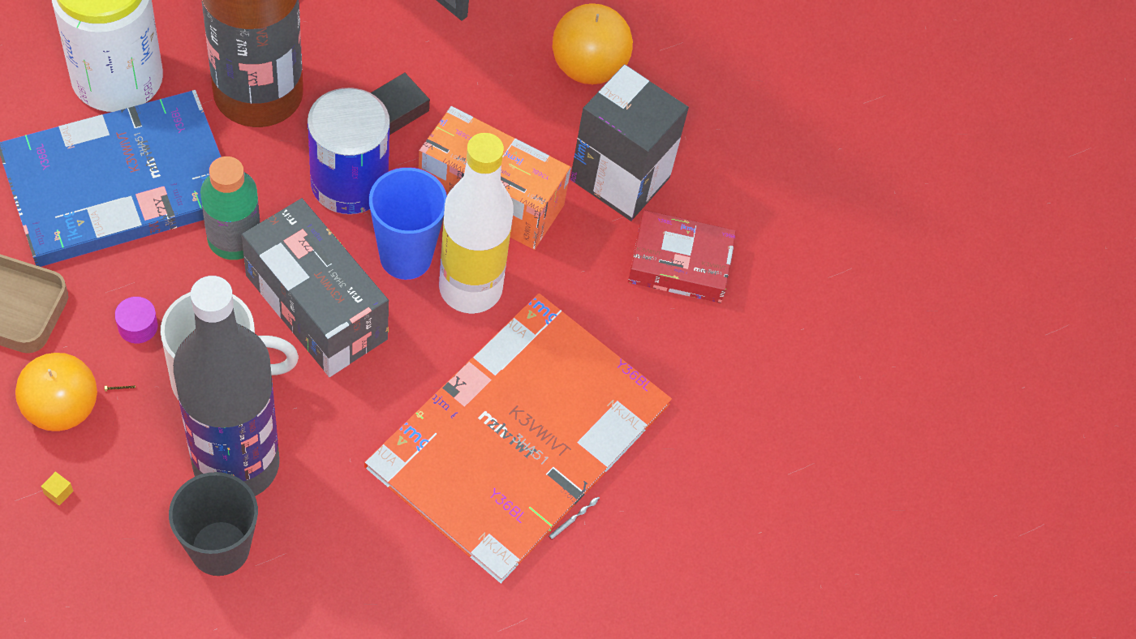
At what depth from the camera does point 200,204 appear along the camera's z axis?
1.704 m

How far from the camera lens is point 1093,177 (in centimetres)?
184.6

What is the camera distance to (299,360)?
1659 millimetres

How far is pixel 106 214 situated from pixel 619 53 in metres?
0.516

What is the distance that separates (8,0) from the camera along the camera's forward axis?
181.9 cm

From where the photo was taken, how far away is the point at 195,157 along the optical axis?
5.672 ft

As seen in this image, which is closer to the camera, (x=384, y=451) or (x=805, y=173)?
(x=384, y=451)

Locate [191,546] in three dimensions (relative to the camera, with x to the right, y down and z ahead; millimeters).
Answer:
(-305, 185, 1480)

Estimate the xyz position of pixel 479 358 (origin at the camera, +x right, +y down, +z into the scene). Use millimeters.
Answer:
(-80, 35, 1665)

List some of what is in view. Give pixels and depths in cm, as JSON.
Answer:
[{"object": "book", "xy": [110, 177], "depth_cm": 170.9}]

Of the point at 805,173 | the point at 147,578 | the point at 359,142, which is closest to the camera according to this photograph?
the point at 147,578

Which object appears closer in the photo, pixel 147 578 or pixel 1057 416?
pixel 147 578

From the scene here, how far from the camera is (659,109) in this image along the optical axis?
1683 millimetres

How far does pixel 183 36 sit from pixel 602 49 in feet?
1.375

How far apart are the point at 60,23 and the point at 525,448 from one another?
1.891ft

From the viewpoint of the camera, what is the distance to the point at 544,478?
161.4 cm

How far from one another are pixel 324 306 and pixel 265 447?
0.476ft

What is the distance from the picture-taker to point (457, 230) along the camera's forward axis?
1.583m
